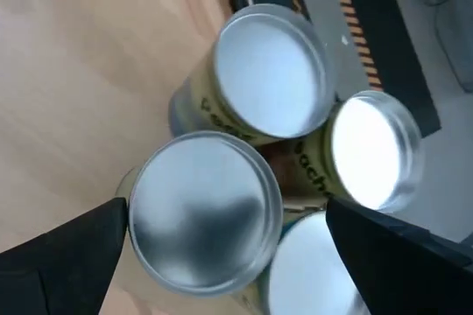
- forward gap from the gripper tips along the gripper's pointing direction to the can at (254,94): 1.6 inches
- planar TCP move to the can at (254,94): right: 0.5 inches and up: 1.4 inches
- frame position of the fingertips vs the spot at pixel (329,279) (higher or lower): higher
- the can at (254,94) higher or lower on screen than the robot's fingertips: higher
